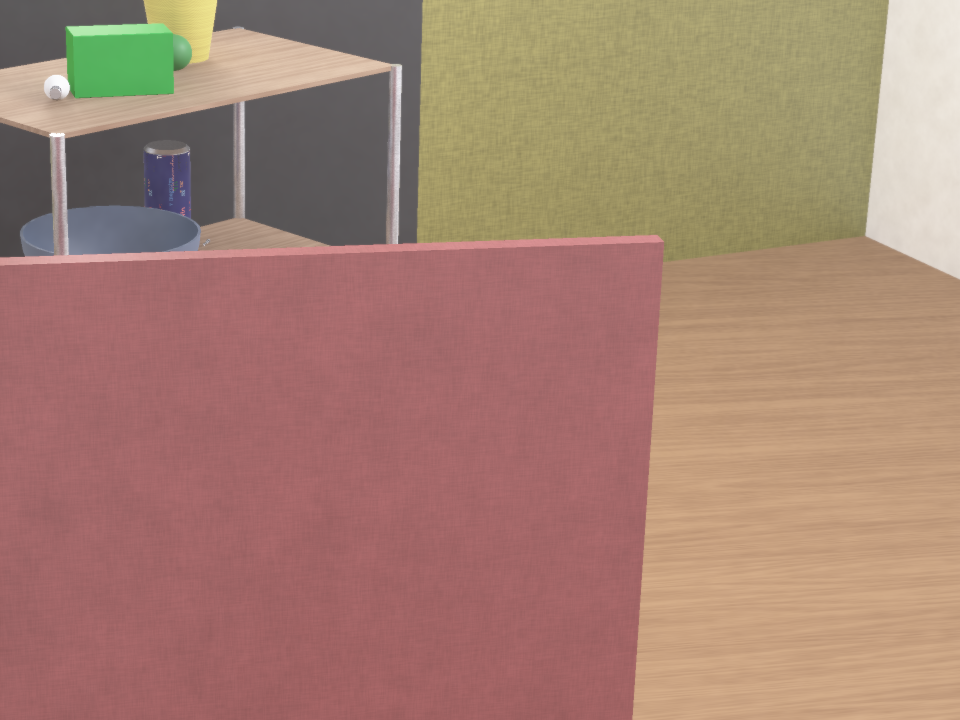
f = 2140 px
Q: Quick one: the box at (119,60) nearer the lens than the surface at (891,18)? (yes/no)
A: yes
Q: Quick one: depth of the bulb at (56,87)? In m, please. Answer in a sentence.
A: The bulb at (56,87) sits 2.18 meters from the camera.
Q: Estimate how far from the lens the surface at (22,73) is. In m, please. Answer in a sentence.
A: As far as I can tell, the surface at (22,73) is 2.32 meters from the camera.
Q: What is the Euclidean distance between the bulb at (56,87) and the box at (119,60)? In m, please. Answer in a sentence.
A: The direct distance between the bulb at (56,87) and the box at (119,60) works out to 0.08 meters.
